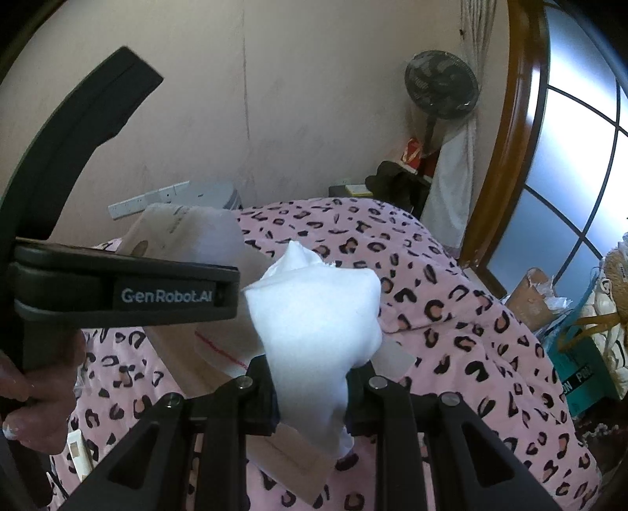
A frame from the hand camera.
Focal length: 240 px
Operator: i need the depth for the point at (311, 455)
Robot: It's about 21.4cm away.
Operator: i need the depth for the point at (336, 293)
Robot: It's about 9.0cm away.
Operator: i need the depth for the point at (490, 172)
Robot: It's about 83.4cm away.
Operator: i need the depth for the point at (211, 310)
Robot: It's about 8.1cm away.
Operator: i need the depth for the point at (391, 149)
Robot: It's about 119.3cm away.
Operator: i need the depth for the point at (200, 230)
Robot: It's about 12.7cm away.
